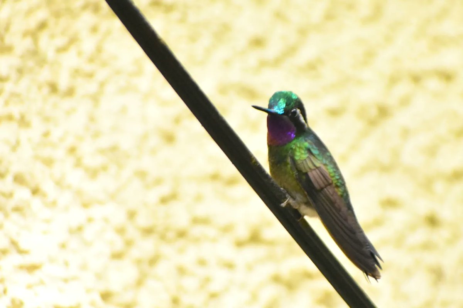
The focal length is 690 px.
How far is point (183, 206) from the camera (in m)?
0.39
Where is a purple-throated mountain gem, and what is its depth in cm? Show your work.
Pixel: (315, 178)
Endpoints: (270, 97), (374, 278)
Apparent size = √((374 - 270)² + (278 - 97)²) = 209 px
Real size ≈ 8.7 cm
Distance from the camera = focal length × real size / apparent size = 690 × 8.7 / 209 = 28.7 cm
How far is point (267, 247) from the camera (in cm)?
38.8
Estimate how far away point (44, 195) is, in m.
0.36
